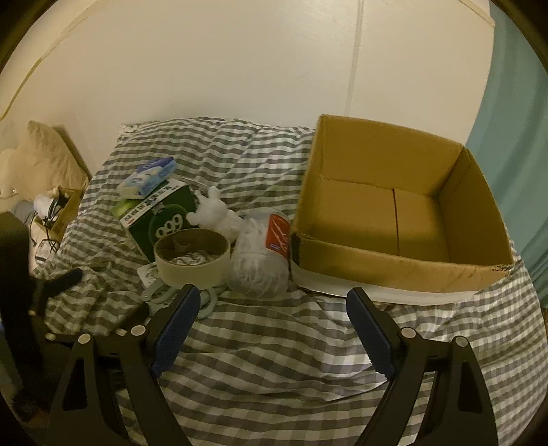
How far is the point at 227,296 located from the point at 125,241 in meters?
0.197

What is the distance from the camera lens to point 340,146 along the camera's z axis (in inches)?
9.67

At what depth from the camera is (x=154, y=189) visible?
0.221m

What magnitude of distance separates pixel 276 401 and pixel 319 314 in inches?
3.49

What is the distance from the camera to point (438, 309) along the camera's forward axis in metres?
0.172

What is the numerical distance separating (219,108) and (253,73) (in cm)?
10.7

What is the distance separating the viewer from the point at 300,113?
369 millimetres

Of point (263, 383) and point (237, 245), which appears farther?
point (237, 245)

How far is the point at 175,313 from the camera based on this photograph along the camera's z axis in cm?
8.0

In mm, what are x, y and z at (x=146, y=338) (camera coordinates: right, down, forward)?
(-48, 41, 62)

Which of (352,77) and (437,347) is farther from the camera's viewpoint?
(352,77)

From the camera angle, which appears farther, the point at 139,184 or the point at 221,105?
the point at 221,105

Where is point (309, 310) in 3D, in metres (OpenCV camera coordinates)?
(0.033, 0.075, 0.187)

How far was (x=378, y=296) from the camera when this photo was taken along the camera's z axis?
17.2 cm

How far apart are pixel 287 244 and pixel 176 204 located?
13.1cm

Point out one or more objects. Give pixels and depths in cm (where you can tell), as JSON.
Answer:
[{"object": "empty open cardboard box", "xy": [394, 212], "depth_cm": 25.7}, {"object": "beige pillow", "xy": [52, 154]}, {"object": "blue-white tissue pack", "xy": [147, 177], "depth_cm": 20.3}, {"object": "teal curtain", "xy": [514, 120]}, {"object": "grey-and-white checked bedspread", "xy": [274, 343], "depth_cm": 16.1}]

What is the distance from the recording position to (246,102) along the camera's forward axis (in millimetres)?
364

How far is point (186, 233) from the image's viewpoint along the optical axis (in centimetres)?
22.6
